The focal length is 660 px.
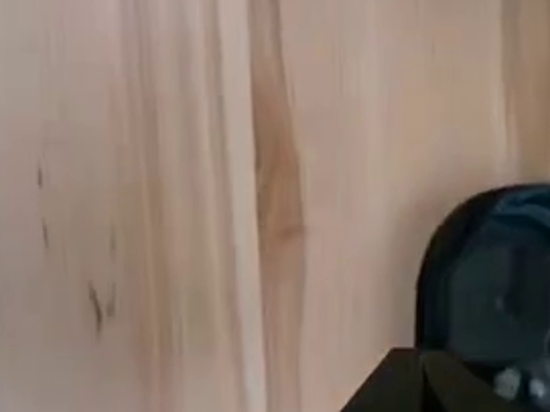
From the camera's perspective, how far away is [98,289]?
208mm

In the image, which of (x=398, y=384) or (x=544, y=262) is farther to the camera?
(x=544, y=262)

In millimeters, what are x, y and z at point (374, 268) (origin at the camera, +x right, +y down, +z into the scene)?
(35, 22, 227)

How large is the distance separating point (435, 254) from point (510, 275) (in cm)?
2.9

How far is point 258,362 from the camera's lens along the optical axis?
217 millimetres

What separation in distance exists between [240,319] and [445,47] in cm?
12.1

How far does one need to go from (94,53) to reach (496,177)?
5.62 inches

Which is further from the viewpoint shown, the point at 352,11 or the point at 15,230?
the point at 352,11

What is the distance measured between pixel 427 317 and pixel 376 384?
13.5 centimetres

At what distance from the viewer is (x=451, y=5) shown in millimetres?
239

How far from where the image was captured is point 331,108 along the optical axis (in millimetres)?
227

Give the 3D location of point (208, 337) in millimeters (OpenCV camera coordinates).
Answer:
(-21, 43, 214)

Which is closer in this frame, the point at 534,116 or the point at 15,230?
the point at 15,230

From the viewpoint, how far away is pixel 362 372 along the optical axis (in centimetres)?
22.4

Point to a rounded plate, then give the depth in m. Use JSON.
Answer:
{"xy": [536, 301], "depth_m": 0.220}

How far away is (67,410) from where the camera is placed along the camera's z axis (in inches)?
8.04

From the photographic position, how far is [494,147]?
0.24 meters

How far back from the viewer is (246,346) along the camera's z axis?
21.7 centimetres
